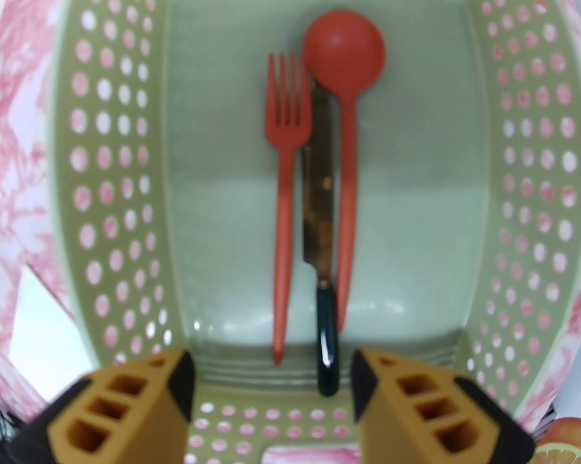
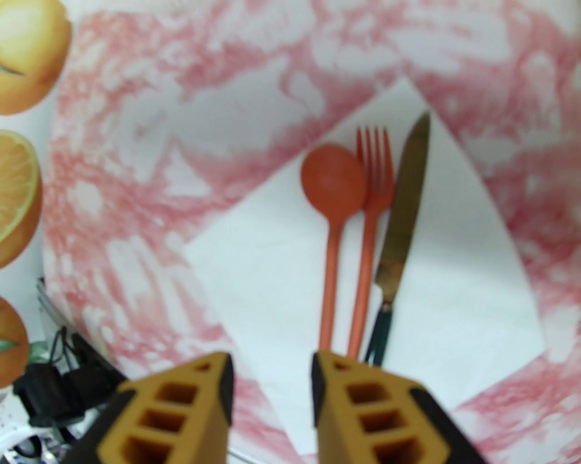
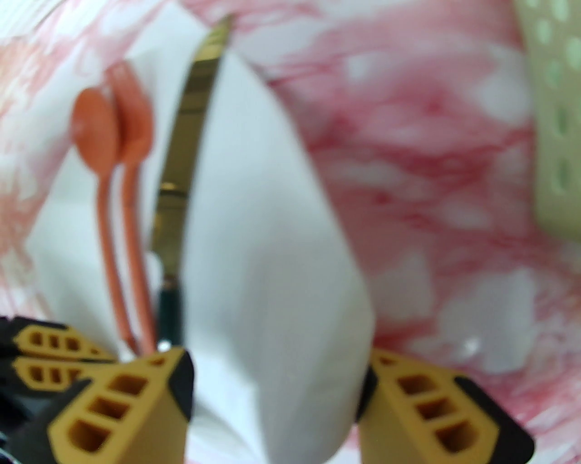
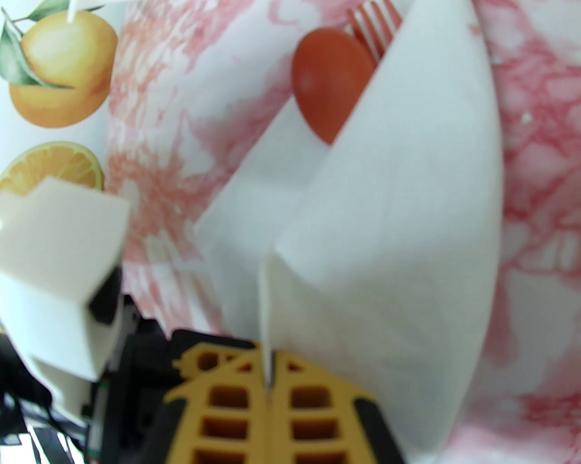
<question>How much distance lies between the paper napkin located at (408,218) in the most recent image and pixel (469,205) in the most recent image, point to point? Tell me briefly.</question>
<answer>About 1.9 centimeters, straight-line.</answer>
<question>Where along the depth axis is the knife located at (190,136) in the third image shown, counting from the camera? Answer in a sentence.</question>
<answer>It's about 11.0 centimeters away.</answer>
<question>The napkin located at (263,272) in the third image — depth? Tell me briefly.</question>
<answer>10.2 centimeters from the camera.</answer>
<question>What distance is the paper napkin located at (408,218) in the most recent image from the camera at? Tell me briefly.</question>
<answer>8.3 centimeters from the camera.</answer>
